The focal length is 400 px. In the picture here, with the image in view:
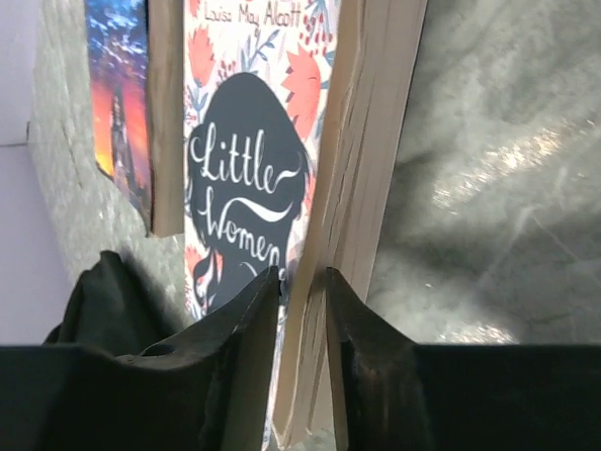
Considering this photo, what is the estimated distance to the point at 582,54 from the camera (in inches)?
3.85

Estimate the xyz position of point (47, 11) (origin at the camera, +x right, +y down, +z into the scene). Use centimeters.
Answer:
(-29.5, -25.0, 47.1)

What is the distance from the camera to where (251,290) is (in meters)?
0.12

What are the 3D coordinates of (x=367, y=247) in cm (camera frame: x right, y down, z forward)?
(2.6, 0.8, 15.1)

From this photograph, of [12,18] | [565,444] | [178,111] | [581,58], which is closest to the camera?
[565,444]

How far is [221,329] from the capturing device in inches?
3.48

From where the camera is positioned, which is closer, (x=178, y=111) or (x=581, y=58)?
(x=581, y=58)

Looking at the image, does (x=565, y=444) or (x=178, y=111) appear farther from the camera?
(x=178, y=111)

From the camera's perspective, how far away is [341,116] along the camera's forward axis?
0.12 metres

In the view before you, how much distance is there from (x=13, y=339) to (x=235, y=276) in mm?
699

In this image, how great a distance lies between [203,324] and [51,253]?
793mm

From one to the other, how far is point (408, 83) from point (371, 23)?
2.6 cm

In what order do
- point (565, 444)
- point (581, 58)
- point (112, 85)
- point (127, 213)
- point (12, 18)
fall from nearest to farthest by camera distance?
point (565, 444) < point (581, 58) < point (112, 85) < point (127, 213) < point (12, 18)

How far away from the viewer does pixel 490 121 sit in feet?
0.39

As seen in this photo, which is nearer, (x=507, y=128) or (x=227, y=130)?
(x=507, y=128)

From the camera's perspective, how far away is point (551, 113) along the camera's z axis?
0.10 meters

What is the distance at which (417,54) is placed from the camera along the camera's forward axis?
5.20 inches

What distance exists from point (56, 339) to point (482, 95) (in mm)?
412

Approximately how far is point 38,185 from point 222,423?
2.884 feet

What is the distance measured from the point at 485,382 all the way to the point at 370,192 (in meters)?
0.11

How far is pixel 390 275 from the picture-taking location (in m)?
0.16

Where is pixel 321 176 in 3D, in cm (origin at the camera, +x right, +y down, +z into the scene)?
(0.7, -1.5, 12.5)

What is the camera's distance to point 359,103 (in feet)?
0.39
